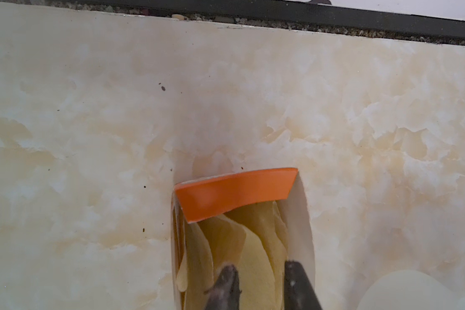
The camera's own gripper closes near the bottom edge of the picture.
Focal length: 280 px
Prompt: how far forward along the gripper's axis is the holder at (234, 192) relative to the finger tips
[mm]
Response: 30

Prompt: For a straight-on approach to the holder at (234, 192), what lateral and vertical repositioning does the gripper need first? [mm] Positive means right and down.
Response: (-9, -12)

